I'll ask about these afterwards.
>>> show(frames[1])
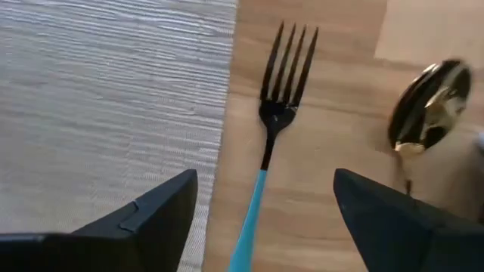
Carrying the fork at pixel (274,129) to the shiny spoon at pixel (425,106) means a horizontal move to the right in the frame.
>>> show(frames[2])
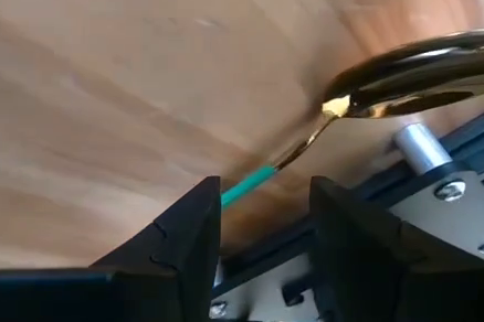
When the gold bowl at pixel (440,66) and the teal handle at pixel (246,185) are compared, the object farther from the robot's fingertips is the gold bowl.
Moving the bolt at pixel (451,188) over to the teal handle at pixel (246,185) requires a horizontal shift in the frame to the left.
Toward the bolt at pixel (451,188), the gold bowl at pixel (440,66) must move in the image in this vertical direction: down.
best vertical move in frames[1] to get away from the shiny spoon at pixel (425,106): down
